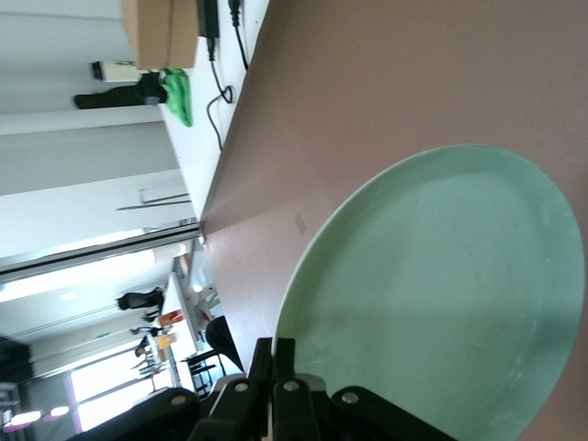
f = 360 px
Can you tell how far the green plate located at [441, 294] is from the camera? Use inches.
7.5
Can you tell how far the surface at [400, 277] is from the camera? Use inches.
7.1
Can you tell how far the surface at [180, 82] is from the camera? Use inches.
34.6
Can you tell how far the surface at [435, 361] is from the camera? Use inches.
7.8
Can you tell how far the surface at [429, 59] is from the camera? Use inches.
11.8
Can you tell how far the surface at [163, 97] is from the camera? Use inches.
40.7
